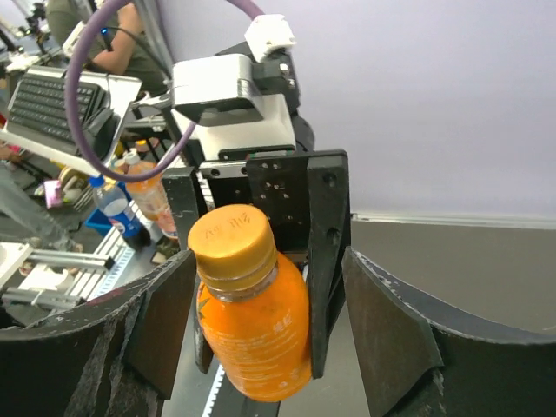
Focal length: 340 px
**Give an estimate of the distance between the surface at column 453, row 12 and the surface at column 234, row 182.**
Somewhere around 54.4 centimeters.

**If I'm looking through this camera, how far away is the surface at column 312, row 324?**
Maybe 19.3 centimeters.

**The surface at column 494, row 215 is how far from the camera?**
Its depth is about 81.2 centimeters.

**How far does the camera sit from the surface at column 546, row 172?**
The depth is 70.7 centimeters.

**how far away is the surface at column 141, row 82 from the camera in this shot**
The surface at column 141, row 82 sits about 62.3 centimeters away.

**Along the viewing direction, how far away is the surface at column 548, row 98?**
Around 60.6 centimeters.

